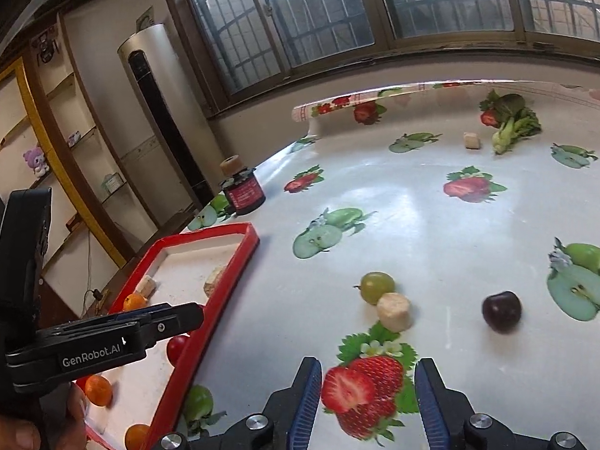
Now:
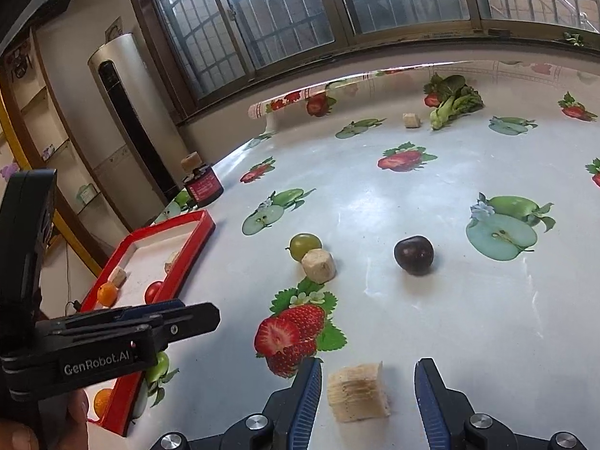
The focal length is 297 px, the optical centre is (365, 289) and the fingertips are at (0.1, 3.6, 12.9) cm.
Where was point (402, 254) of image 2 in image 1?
[491, 311]
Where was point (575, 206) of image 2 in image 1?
out of view
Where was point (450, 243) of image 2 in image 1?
[533, 296]
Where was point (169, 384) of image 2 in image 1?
[213, 426]
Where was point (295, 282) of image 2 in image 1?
[365, 326]
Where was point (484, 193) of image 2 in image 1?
[559, 238]
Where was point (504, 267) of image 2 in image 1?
[585, 328]
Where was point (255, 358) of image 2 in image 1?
[322, 413]
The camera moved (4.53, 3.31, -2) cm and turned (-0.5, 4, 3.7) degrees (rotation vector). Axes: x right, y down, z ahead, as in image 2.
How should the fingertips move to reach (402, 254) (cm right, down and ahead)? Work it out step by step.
In image 1: (491, 311)
Lens distortion: too large to triangulate
Estimated depth ≈ 20.9 cm
Right of the camera = (x − centre x) × depth ÷ focal length = (402 − 365) × 20.9 ÷ 297 = 2.6 cm
Down from the camera = (y − centre y) × depth ÷ focal length = (254 − 289) × 20.9 ÷ 297 = -2.5 cm
Offset = (right, down, depth) − fingertips = (2.6, -2.5, 20.9) − (0.1, 3.6, 12.9) = (2.5, -6.1, 8.0) cm
Would closing now pinch that exact spot? no
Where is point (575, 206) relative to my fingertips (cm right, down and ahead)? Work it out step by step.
In image 1: out of view, so can't triangulate
Estimated depth ≈ 22.2 cm
Right of the camera ≈ 19.9 cm
Down from the camera ≈ -7.9 cm
Offset = (right, down, depth) − fingertips = (19.9, -7.9, 22.2) − (0.1, 3.6, 12.9) = (19.8, -11.5, 9.3) cm
Would closing now pinch that exact spot? no
